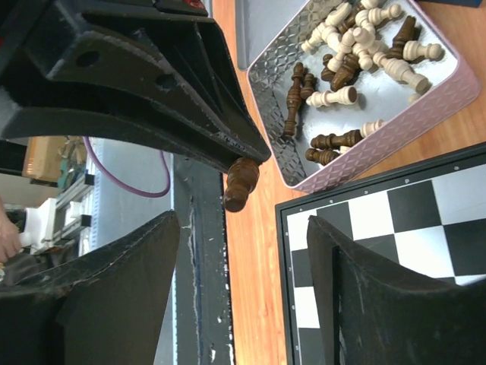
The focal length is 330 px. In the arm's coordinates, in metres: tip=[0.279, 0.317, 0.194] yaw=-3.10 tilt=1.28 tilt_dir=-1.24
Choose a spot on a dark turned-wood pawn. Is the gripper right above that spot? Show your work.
Dark turned-wood pawn: pixel (243, 174)
Going straight down, the gripper lands at: (385, 244)
Gap right in the image: about -0.008 m
Gap up in the image: about 0.026 m
Image right, in the arm's axes = (cos(yaw), sin(yaw)) = (cos(-3.10), sin(-3.10)) = (-0.999, -0.042)
Image up, in the arm's axes = (-sin(yaw), cos(yaw)) = (0.042, -0.999)
Move = gap right * image right + gap up * image up = -0.008 * (-0.999, -0.042) + 0.026 * (0.042, -0.999) = (0.009, -0.026) m
Target = tip + move = (0.279, 0.317) + (0.009, -0.026) = (0.288, 0.291) m
Length of the move = sqrt(0.009^2 + (-0.026)^2) = 0.028 m
Lined up (within 0.02 m)? 0.028 >= 0.02, so no
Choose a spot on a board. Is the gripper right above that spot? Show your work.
Board: pixel (444, 213)
Going straight down, the gripper lands at: (385, 244)
Gap right in the image: about 0.047 m
Gap up in the image: about 0.019 m
Image right, in the arm's axes = (cos(yaw), sin(yaw)) = (cos(-3.10), sin(-3.10)) = (-0.999, -0.042)
Image up, in the arm's axes = (-sin(yaw), cos(yaw)) = (0.042, -0.999)
Move = gap right * image right + gap up * image up = 0.047 * (-0.999, -0.042) + 0.019 * (0.042, -0.999) = (-0.046, -0.021) m
Target = tip + move = (0.279, 0.317) + (-0.046, -0.021) = (0.233, 0.296) m
Length of the move = sqrt((-0.046)^2 + (-0.021)^2) = 0.051 m
Lined up (within 0.02 m)? 0.051 >= 0.02, so no
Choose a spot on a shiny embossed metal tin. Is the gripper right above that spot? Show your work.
Shiny embossed metal tin: pixel (382, 104)
Going straight down, the gripper lands at: (385, 244)
Gap right in the image: about 0.006 m
Gap up in the image: about 0.130 m
Image right, in the arm's axes = (cos(yaw), sin(yaw)) = (cos(-3.10), sin(-3.10)) = (-0.999, -0.042)
Image up, in the arm's axes = (-sin(yaw), cos(yaw)) = (0.042, -0.999)
Move = gap right * image right + gap up * image up = 0.006 * (-0.999, -0.042) + 0.130 * (0.042, -0.999) = (-0.001, -0.130) m
Target = tip + move = (0.279, 0.317) + (-0.001, -0.130) = (0.278, 0.187) m
Length of the move = sqrt((-0.001)^2 + (-0.130)^2) = 0.130 m
Lined up (within 0.02 m)? 0.130 >= 0.02, so no
